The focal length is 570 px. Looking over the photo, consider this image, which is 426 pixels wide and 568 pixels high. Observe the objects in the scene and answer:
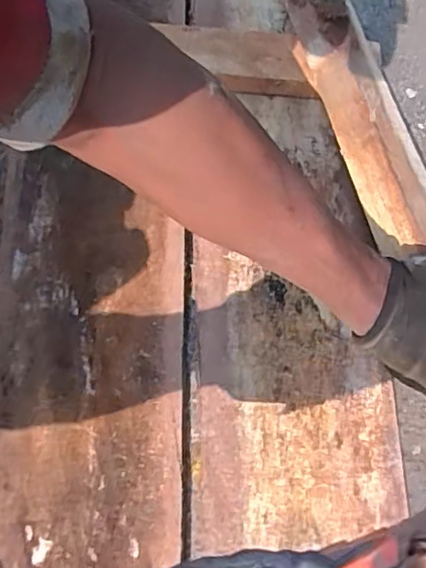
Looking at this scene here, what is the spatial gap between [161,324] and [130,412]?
8.1cm

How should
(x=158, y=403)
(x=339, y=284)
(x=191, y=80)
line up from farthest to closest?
(x=158, y=403)
(x=339, y=284)
(x=191, y=80)

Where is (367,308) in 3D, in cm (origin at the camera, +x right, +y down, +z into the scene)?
(10.8, 1.6, 38.5)

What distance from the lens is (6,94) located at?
0.786 feet

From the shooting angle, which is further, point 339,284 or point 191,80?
point 339,284

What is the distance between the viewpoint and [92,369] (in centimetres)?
56.8

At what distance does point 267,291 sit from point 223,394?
0.10 m

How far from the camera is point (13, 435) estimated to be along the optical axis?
566 mm

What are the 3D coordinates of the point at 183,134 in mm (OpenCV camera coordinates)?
(-14, -78, 292)

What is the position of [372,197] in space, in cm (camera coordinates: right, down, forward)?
(13.7, -7.4, 46.6)

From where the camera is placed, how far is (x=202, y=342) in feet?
1.82

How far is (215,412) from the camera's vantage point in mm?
540

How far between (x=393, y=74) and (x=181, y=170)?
1.378 feet

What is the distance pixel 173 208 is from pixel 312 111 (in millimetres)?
305

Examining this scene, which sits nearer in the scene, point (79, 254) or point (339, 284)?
point (339, 284)

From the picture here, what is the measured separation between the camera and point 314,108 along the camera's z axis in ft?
1.89

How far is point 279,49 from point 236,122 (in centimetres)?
30.0

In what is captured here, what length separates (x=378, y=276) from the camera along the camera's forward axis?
1.277 ft

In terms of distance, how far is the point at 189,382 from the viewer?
0.57 m

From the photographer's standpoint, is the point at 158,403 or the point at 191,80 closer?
the point at 191,80

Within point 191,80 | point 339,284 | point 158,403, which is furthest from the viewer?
point 158,403

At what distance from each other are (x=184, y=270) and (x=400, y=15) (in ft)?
1.32

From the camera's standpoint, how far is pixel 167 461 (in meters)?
0.54
